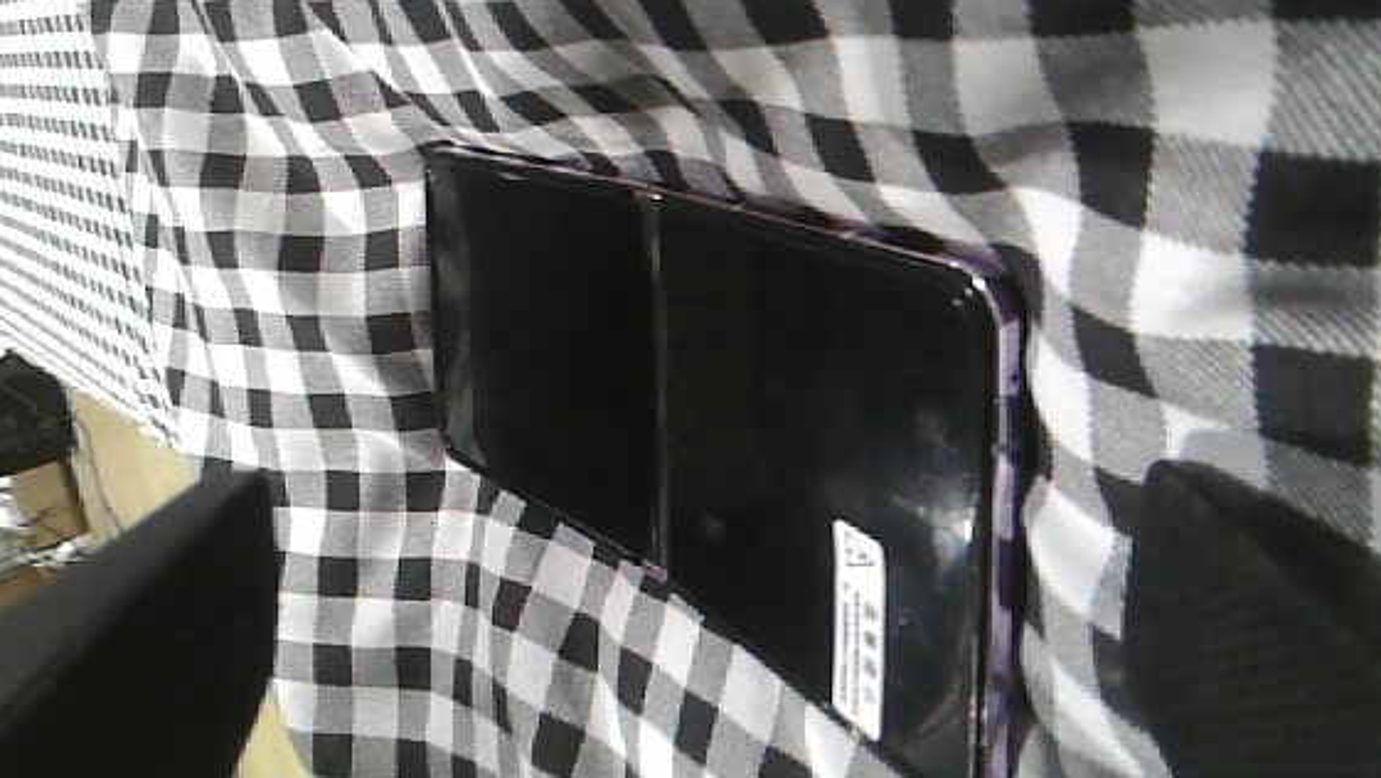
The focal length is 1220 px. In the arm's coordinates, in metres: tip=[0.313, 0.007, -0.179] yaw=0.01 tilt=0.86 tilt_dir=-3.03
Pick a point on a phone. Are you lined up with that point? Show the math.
Phone: at (710, 464)
Where the gripper would land if it went straight down: (1019, 397)
Gap right in the picture ≈ -0.054 m
Gap up in the picture ≈ -0.039 m
Picture right, in the arm's axes = (cos(yaw), sin(yaw)) = (cos(0.01), sin(0.01)) = (1.000, 0.010)
Picture up, in the arm's axes = (-sin(yaw), cos(yaw)) = (-0.010, 1.000)
Move = gap right * picture right + gap up * picture up = -0.054 * (1.000, 0.010) + (-0.039) * (-0.010, 1.000) = (-0.054, -0.040) m
Goal = tip + move = (0.313, 0.007) + (-0.054, -0.040) = (0.259, -0.033) m
Length of the move = sqrt((-0.054)^2 + (-0.040)^2) = 0.067 m
Lined up (within 0.02 m)? 0.067 >= 0.02, so no
